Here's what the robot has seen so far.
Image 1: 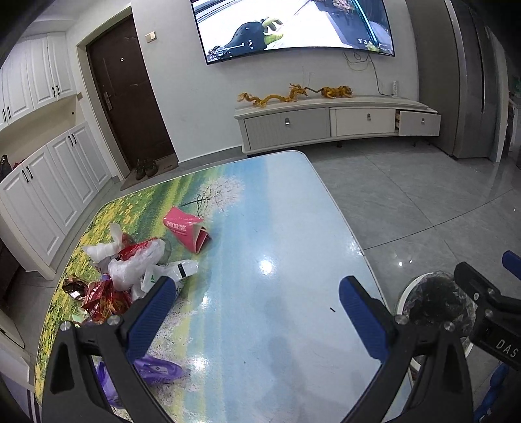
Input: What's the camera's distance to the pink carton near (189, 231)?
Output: 24.4 centimeters
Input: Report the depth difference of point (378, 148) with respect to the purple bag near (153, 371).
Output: 121.0 centimeters
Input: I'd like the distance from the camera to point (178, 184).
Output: 42.3 centimeters
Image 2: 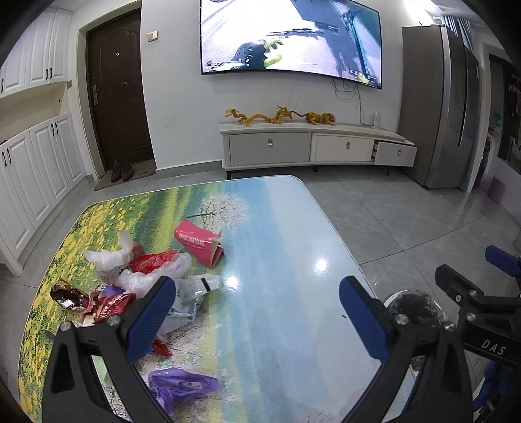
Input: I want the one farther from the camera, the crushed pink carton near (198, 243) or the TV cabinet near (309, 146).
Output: the TV cabinet
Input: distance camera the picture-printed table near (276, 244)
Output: 29.7 centimeters
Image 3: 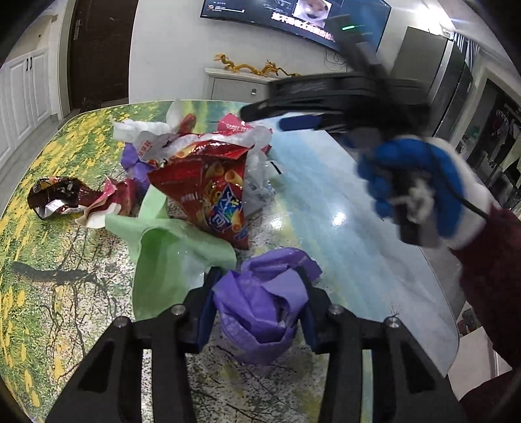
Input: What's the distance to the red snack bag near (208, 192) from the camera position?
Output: 11.6 centimeters
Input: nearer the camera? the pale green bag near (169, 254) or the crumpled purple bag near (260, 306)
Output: the crumpled purple bag
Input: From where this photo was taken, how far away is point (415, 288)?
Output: 16.9 centimeters
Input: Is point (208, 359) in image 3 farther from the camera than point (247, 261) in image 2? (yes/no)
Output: no
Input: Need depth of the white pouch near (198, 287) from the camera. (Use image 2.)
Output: 20.9 centimeters
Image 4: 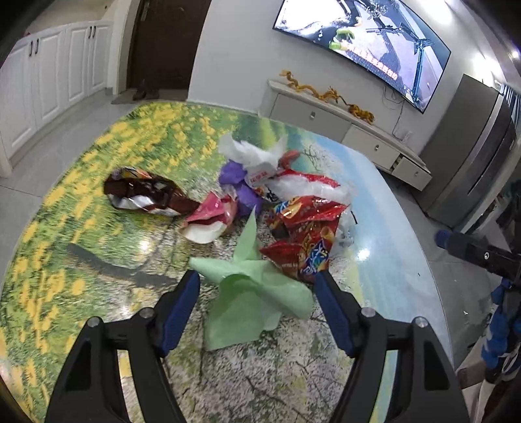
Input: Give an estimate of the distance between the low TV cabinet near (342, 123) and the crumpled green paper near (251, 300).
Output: 146.9 centimeters
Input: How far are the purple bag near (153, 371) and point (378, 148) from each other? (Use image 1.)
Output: 178.0 centimeters
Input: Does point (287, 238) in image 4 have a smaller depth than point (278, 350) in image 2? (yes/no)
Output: yes
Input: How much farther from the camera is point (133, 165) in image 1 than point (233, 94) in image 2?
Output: 89.0 centimeters
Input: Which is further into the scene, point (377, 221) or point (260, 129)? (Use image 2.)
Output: point (260, 129)
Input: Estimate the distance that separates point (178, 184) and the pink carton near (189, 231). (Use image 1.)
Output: 22.2 centimeters
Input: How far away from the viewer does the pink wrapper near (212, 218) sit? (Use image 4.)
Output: 16.2 centimeters
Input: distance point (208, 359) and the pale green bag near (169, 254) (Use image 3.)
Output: 7.3 centimeters
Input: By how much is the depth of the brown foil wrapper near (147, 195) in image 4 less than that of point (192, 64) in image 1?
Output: 92.3 centimeters
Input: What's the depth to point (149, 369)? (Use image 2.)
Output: 14.4 centimeters
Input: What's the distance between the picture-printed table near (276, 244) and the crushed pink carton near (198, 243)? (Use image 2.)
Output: 11.5 centimeters
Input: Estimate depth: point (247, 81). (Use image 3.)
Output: 107.6 centimeters
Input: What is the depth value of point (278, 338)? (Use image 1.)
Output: 15.6 centimeters
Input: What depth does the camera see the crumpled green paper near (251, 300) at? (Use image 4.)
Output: 13.5 centimeters
